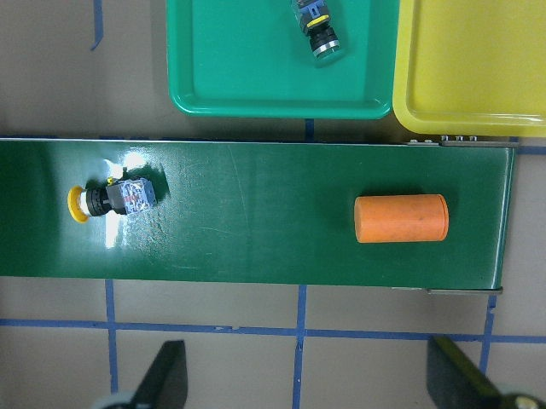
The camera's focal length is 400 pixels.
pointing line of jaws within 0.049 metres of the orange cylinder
no
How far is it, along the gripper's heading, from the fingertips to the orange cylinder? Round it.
Looks like 0.23 metres.
